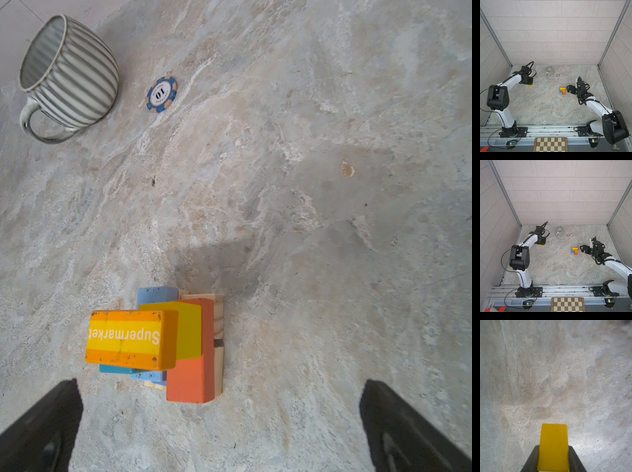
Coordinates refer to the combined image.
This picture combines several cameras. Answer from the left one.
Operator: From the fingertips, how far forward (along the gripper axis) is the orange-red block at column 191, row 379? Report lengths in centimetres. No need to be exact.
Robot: Close to 7 cm.
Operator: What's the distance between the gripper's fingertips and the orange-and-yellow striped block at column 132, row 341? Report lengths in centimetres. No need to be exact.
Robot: 8 cm in a straight line.
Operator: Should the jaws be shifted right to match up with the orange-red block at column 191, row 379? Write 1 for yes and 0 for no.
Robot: 0
